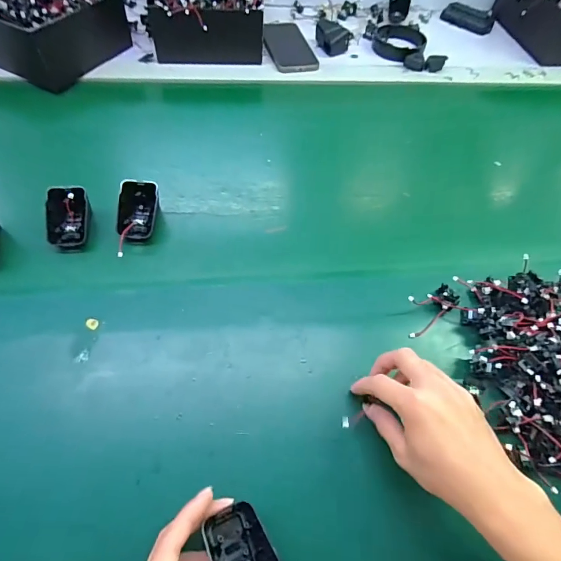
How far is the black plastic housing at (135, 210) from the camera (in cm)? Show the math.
Edge pixels: (140, 181), (135, 242)
Actual size across the view ≈ 7.3 cm
Size in the image = √((140 - 135)² + (242 - 181)²) = 61 px
Focal length ≈ 370 px
Distance = focal length × actual size / size in the image = 370 × 7.3 / 61 = 44.3 cm
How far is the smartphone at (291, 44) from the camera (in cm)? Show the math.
Edge pixels: (272, 23), (302, 72)
Actual size across the view ≈ 10.5 cm
Size in the image = √((302 - 272)² + (72 - 23)²) = 57 px
Distance = focal length × actual size / size in the image = 370 × 10.5 / 57 = 68.2 cm
